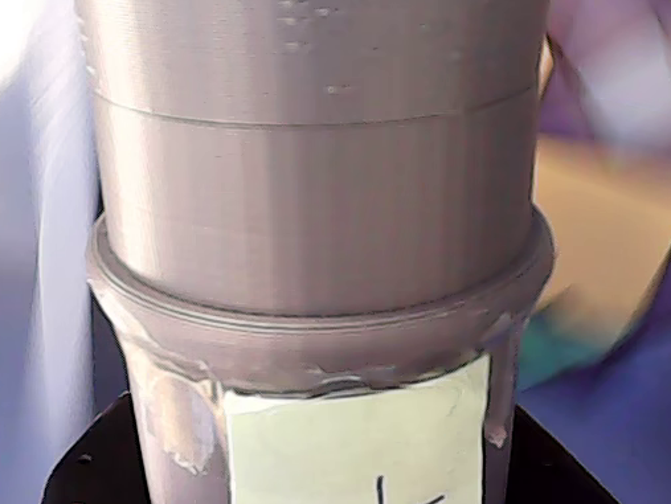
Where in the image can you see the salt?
[315, 192]

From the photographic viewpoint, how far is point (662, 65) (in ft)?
0.769

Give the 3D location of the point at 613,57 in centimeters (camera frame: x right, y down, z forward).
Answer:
(7.7, -5.4, 23.5)

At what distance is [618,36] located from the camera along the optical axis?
23.1 centimetres

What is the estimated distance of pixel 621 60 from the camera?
0.235 m

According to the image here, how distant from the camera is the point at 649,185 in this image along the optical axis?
25.7 centimetres

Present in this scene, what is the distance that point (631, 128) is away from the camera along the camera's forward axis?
0.247 m

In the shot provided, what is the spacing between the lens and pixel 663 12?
0.740 feet

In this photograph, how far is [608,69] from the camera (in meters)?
0.237

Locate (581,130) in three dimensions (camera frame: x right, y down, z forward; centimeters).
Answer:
(7.2, -3.6, 24.9)

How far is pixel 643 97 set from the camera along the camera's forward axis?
0.240 meters
